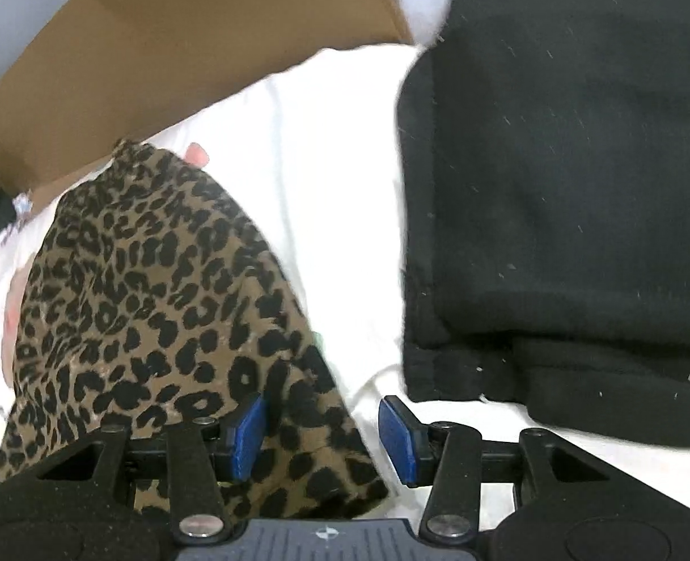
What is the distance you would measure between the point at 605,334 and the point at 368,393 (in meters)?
0.092

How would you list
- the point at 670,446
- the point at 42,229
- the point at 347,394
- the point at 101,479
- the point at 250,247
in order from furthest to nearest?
1. the point at 42,229
2. the point at 250,247
3. the point at 347,394
4. the point at 670,446
5. the point at 101,479

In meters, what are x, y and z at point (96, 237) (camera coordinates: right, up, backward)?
(-0.190, 0.036, -0.281)

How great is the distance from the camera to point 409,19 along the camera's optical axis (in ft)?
0.940

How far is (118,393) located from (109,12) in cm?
34.8

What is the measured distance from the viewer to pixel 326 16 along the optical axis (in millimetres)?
286

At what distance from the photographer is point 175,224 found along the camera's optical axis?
251 millimetres

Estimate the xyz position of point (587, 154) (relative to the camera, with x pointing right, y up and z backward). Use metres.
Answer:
(0.093, 0.049, -0.136)

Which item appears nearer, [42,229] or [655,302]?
[655,302]

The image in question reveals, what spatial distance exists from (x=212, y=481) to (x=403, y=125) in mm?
198

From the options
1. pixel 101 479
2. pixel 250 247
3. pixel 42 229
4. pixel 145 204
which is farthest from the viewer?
pixel 42 229

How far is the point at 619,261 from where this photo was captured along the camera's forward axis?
0.114m

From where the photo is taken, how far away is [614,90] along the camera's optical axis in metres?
0.143

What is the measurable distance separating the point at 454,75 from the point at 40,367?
1.122ft

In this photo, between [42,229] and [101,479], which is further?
[42,229]

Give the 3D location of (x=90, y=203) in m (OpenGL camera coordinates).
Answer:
(-0.214, 0.068, -0.305)

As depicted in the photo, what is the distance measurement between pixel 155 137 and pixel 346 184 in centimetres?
28.8

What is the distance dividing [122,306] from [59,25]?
34.3 centimetres

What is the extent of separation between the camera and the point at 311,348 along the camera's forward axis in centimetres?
16.5

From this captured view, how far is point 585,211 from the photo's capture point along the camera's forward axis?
0.416 ft

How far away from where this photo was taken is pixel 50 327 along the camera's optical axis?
27.9 centimetres

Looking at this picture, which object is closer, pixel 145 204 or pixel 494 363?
pixel 494 363

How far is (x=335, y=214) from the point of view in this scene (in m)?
0.212
